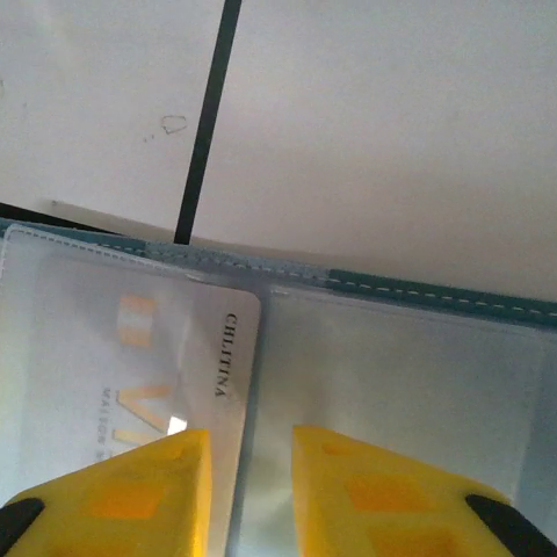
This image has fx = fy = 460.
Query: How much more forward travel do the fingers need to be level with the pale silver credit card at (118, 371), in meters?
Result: 0.017 meters
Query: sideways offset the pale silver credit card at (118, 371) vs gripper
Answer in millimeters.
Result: left: 30 millimeters
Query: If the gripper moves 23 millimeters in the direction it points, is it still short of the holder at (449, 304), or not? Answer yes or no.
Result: no
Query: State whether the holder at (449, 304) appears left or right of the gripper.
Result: right
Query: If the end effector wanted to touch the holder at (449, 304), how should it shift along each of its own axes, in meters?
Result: right: 0.040 meters, up: 0.028 meters, forward: 0.012 meters
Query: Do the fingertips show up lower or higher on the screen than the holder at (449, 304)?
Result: lower
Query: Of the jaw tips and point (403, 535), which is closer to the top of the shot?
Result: the jaw tips
